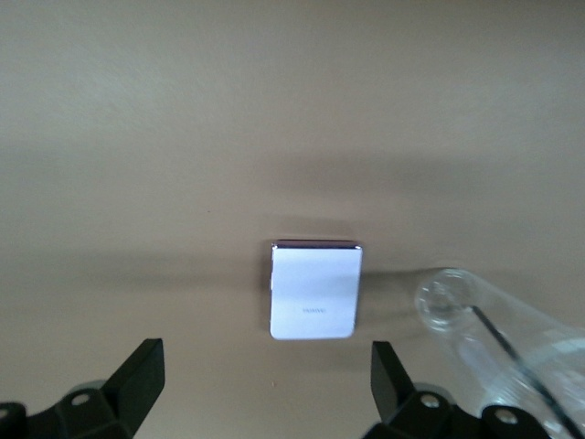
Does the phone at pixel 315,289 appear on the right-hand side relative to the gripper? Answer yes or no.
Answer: yes
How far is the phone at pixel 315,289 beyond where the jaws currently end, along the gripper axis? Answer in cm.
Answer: about 14.0 cm
